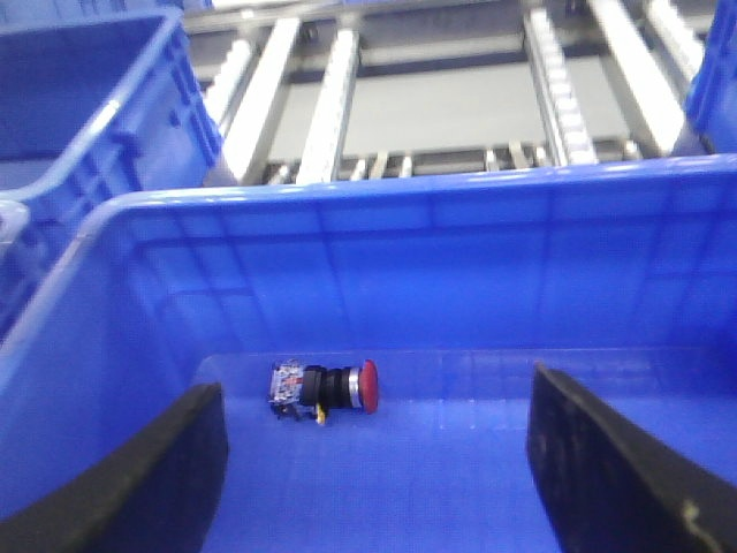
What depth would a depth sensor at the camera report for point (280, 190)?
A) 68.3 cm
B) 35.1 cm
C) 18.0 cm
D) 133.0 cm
B
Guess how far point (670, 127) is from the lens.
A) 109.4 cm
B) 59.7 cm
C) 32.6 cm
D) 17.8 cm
B
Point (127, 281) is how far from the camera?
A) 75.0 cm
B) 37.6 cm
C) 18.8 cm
B
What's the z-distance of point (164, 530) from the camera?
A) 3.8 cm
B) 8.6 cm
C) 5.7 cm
B
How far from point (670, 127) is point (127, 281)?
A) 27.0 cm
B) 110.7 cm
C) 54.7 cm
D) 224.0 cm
C
